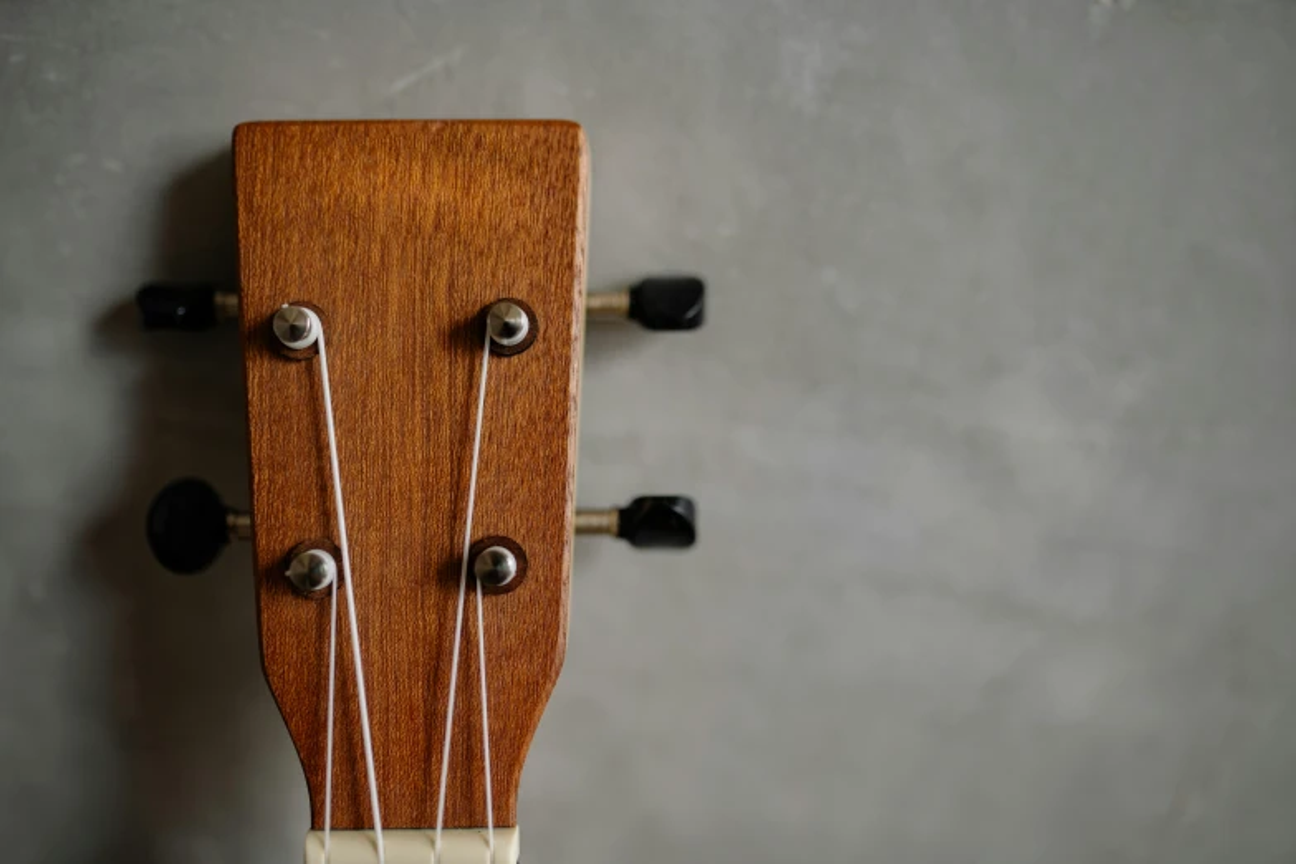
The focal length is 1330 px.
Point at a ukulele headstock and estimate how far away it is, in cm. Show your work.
Position in the image: (417, 444)
Opposite edges: (408, 826), (417, 121)
Size in pixels = √((417 - 408)² + (826 - 121)²) = 705 px
Actual size ≈ 12.2 cm
Distance from the camera = focal length × actual size / size in pixels = 1330 × 12.2 / 705 = 23.0 cm
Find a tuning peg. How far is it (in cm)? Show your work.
Position in the image: (654, 303)
Opposite edges: (585, 307), (704, 300)
Size in pixels = √((704 - 585)² + (307 - 300)²) = 119 px
Actual size ≈ 2.2 cm
Distance from the camera = focal length × actual size / size in pixels = 1330 × 2.2 / 119 = 24.6 cm
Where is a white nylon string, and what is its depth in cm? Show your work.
Position in the image: (457, 643)
Opposite edges: (437, 861), (487, 330)
Size in pixels = √((487 - 437)² + (861 - 330)²) = 533 px
Actual size ≈ 9.2 cm
Distance from the camera = focal length × actual size / size in pixels = 1330 × 9.2 / 533 = 23.0 cm
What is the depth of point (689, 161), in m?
0.26
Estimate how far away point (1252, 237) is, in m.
0.27
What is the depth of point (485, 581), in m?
0.23
